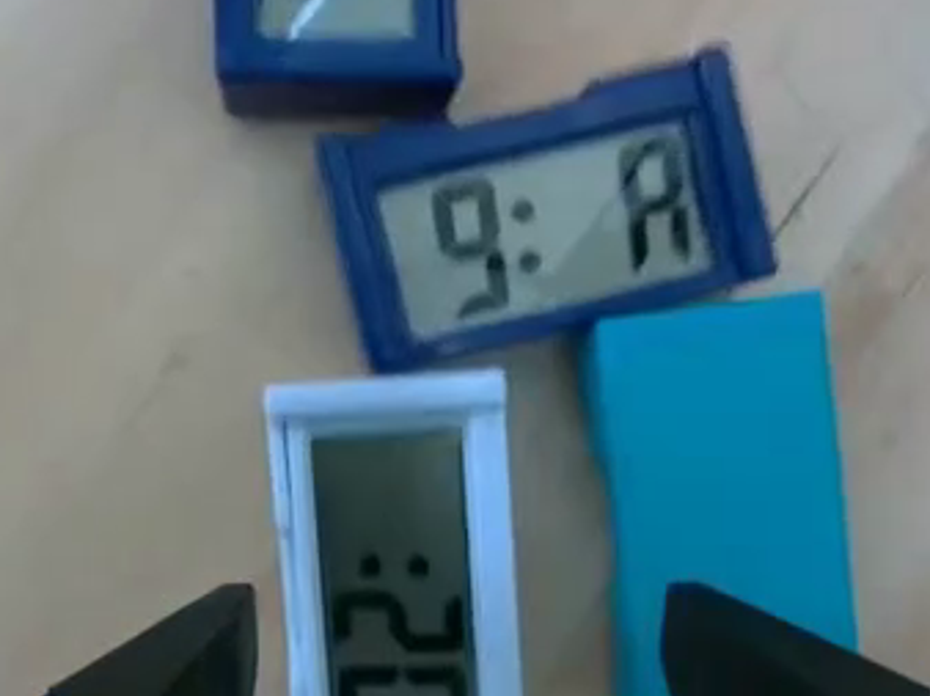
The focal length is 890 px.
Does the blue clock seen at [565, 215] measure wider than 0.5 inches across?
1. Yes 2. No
1.
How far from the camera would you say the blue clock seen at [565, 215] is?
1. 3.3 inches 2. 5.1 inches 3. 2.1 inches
2.
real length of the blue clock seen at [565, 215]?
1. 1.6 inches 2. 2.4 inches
2.
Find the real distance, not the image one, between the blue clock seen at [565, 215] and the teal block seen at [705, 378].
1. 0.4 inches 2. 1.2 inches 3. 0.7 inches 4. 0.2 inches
2.
